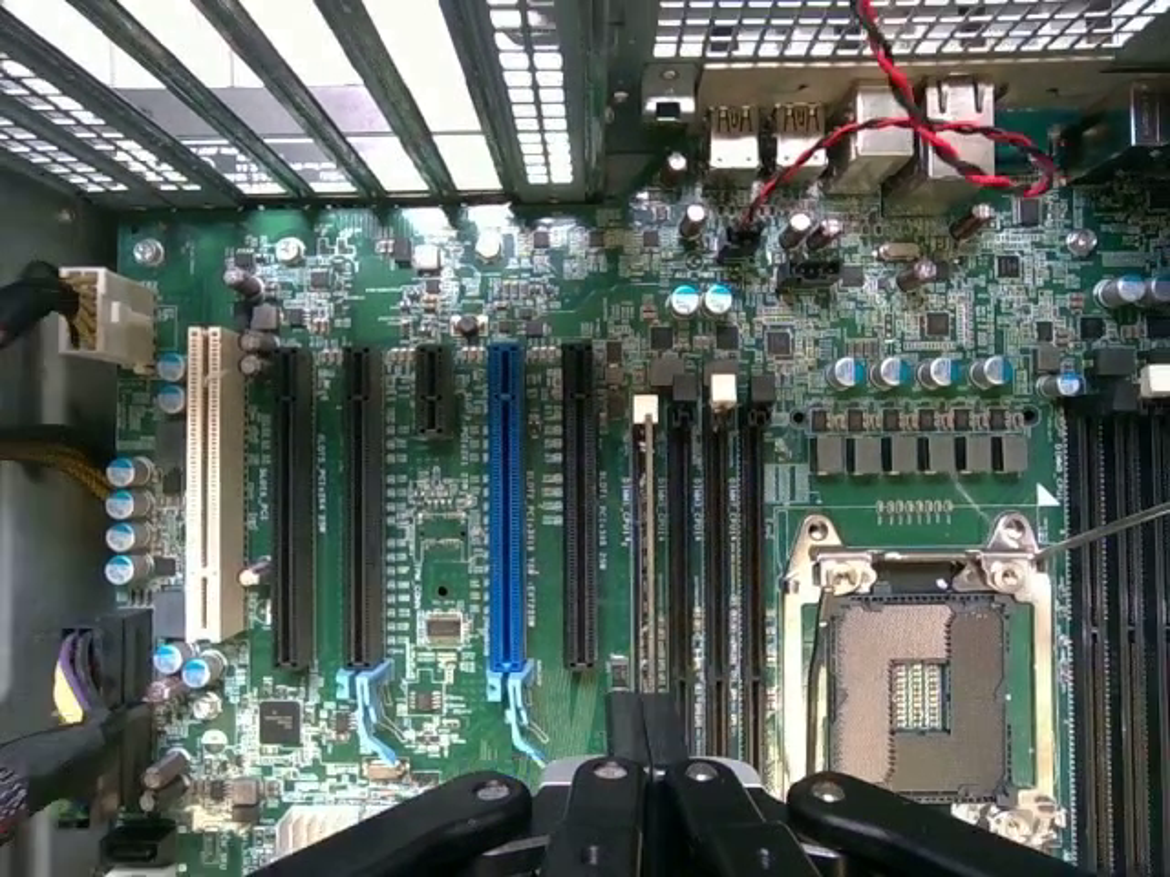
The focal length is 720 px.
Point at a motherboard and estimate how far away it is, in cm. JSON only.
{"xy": [481, 470], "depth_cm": 20.7}
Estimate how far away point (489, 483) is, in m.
0.200
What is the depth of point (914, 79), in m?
0.177
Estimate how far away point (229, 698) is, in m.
0.206
